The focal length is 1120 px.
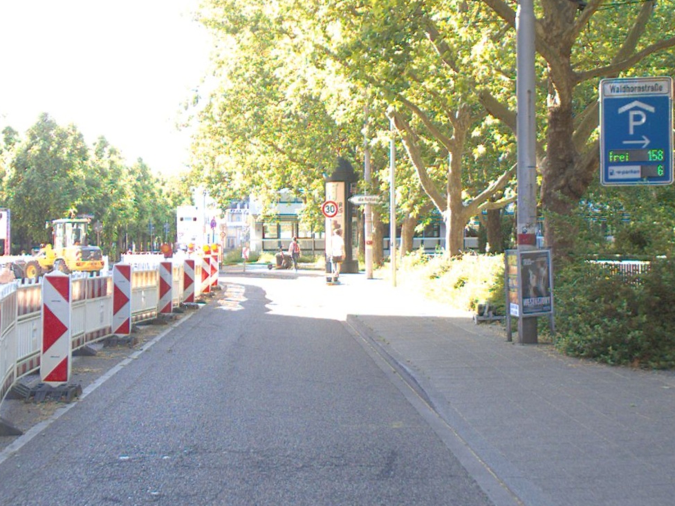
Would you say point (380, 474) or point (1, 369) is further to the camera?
point (1, 369)

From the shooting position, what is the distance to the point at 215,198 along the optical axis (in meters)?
78.7

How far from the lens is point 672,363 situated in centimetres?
1298

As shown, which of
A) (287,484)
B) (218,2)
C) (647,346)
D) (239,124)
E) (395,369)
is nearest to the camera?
(287,484)

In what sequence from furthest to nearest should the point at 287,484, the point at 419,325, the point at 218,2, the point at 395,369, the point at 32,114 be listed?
the point at 32,114 → the point at 218,2 → the point at 419,325 → the point at 395,369 → the point at 287,484

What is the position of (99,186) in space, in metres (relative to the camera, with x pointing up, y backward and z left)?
(4.28, -75.85, 16.29)

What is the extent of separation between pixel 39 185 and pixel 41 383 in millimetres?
56031

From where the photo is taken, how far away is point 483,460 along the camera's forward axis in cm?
827

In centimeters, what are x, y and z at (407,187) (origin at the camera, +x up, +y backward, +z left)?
(212, -3808, -238)

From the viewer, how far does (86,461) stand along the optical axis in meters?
8.16

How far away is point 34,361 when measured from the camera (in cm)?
1192

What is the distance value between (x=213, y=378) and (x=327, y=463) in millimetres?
5270

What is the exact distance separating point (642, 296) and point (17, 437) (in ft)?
24.6

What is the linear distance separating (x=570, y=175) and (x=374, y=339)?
4.51m

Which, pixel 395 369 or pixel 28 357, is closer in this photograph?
pixel 28 357

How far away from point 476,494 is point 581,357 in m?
7.09

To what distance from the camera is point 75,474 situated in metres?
7.66

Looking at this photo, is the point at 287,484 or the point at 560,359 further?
the point at 560,359

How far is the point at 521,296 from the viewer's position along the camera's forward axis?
51.2 ft

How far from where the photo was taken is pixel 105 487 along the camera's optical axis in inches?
283

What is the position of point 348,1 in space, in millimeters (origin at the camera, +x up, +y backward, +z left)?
(5160, -24041, -225)

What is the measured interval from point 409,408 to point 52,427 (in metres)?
3.34

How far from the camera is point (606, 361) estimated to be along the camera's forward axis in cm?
1330
